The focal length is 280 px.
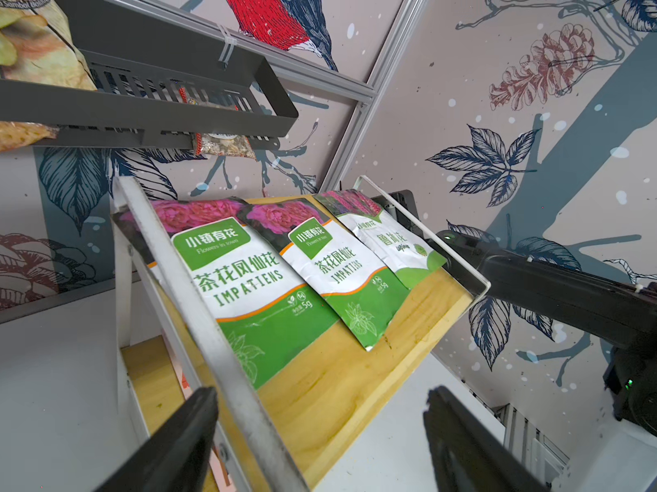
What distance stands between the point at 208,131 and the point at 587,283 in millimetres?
446

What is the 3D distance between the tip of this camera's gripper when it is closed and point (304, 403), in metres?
0.065

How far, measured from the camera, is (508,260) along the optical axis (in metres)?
0.340

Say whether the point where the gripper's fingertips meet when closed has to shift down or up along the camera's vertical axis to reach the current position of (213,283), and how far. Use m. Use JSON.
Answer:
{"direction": "up", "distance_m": 0.027}

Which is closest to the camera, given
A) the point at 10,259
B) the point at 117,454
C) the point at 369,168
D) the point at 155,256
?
the point at 155,256

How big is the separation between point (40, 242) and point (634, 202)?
3.302 feet

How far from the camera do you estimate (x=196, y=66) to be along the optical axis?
37.0 centimetres

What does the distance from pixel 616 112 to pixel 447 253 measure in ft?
1.494

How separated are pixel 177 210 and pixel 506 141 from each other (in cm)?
66.2

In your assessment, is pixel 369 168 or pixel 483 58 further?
pixel 369 168

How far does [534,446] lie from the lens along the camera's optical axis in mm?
658

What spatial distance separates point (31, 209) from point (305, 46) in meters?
0.523

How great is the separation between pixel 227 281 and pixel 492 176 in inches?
25.63

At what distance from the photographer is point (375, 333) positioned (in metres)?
0.205

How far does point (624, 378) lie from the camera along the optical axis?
30.9cm

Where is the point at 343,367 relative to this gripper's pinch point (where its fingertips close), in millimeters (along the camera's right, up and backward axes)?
(12, -23, -80)

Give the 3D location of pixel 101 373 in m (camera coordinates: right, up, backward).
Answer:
(-0.330, -0.173, -0.398)

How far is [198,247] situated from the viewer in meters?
0.188

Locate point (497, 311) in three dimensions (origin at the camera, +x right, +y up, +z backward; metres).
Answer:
(0.416, -0.150, -0.693)

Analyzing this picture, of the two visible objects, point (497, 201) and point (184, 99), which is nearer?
point (184, 99)

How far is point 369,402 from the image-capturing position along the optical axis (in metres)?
0.168

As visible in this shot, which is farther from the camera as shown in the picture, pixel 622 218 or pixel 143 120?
pixel 622 218

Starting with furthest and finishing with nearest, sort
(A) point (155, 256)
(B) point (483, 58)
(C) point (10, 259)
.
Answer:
(B) point (483, 58)
(C) point (10, 259)
(A) point (155, 256)

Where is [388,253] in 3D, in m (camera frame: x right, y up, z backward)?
(0.061, -0.007, -0.287)

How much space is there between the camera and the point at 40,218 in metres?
0.400

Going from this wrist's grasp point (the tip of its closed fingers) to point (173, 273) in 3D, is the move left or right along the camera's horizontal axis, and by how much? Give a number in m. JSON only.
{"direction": "left", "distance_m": 0.073}

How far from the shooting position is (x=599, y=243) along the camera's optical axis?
554mm
